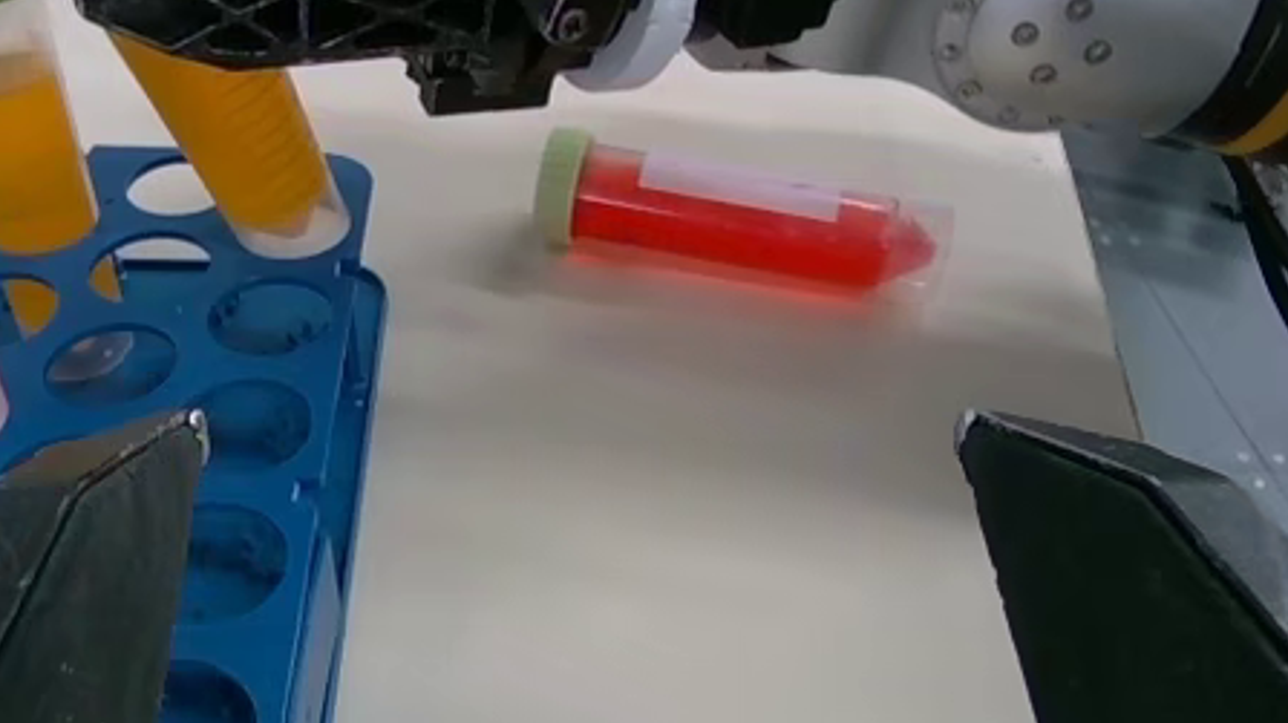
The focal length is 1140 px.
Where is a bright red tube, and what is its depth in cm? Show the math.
Pixel: (739, 220)
Opposite edges: (536, 183), (929, 262)
Apparent span = √((929 - 536)² + (262 - 183)²) = 401 px
Physical span ≈ 11.3 cm
Distance = focal length × physical span / apparent span = 1140 × 11.3 / 401 = 32.1 cm
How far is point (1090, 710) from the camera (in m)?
0.082
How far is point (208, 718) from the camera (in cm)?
18.9
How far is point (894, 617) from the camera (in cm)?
24.4
